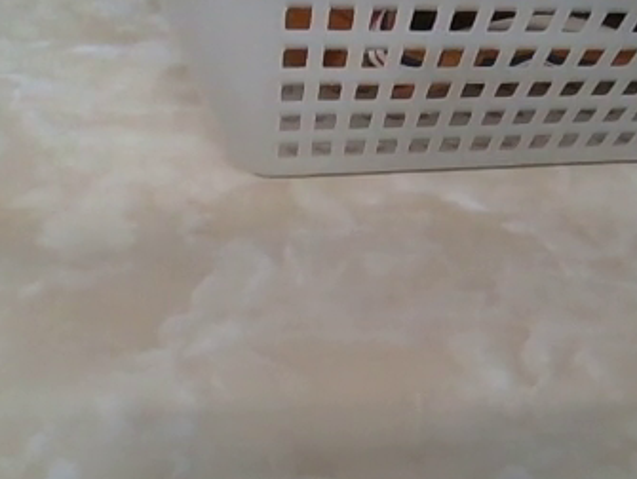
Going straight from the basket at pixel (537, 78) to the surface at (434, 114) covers 34 mm.
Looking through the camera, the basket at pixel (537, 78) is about 223 mm away.
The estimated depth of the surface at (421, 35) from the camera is 199 mm.
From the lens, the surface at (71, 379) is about 202 mm away.
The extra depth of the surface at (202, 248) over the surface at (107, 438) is 45 mm.
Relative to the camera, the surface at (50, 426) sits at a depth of 192 mm.
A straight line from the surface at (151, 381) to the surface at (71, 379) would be 21 mm long.
